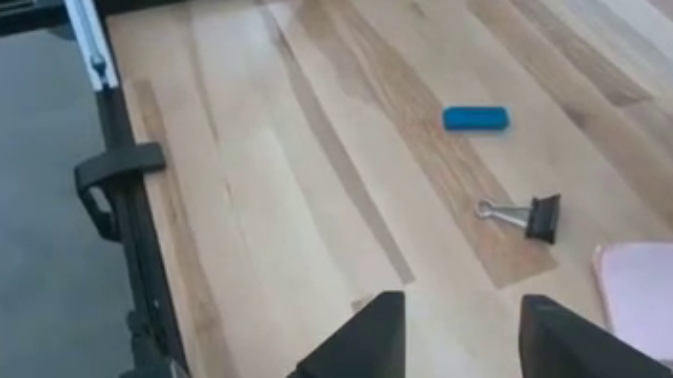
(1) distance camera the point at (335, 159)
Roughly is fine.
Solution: 46 cm
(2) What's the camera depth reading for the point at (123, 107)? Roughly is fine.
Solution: 51 cm
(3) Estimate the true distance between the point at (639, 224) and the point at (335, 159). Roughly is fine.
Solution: 22 cm
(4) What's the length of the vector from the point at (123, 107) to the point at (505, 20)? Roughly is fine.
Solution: 35 cm
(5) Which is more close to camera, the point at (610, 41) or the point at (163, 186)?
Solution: the point at (163, 186)
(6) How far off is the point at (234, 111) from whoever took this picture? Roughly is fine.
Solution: 50 cm
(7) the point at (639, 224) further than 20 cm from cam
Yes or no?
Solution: yes
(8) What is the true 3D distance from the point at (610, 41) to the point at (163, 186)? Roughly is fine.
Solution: 41 cm
